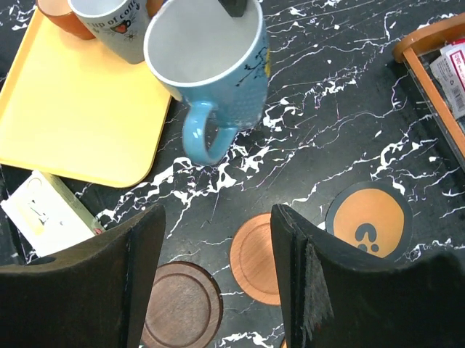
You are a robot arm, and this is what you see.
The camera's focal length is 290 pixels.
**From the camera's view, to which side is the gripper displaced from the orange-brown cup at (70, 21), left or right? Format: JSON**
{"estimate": "right"}

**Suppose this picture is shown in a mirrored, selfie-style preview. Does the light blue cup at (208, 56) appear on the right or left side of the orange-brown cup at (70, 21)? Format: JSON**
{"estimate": "left"}

